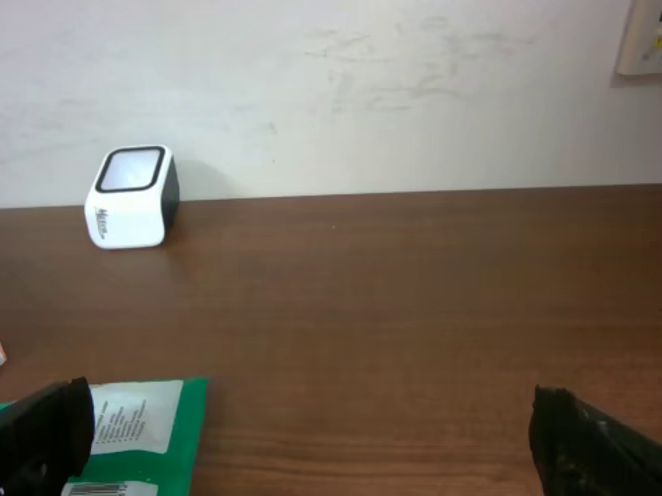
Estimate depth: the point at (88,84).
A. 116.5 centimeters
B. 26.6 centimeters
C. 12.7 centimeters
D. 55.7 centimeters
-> D
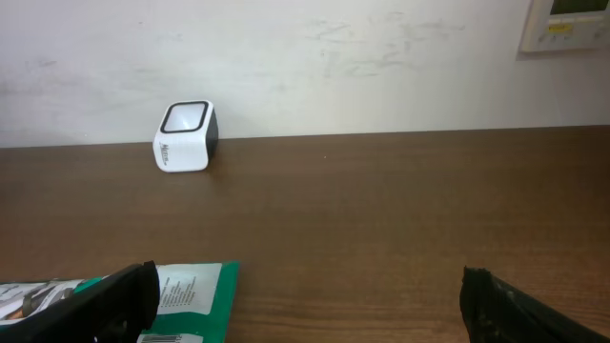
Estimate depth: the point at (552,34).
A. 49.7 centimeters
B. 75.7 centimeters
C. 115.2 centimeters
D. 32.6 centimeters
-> A
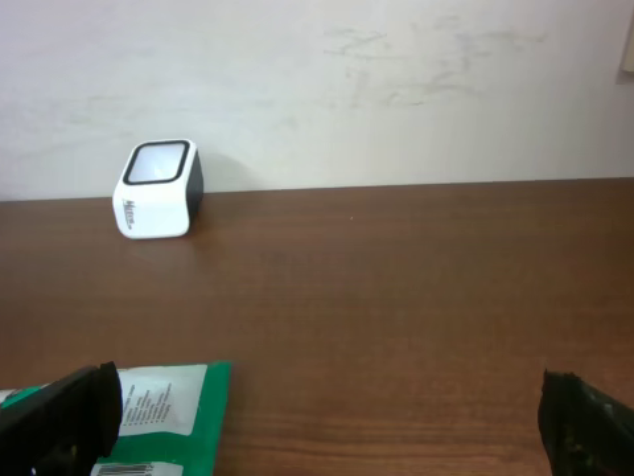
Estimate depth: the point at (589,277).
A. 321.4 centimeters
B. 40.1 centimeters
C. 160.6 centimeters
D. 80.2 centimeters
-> B
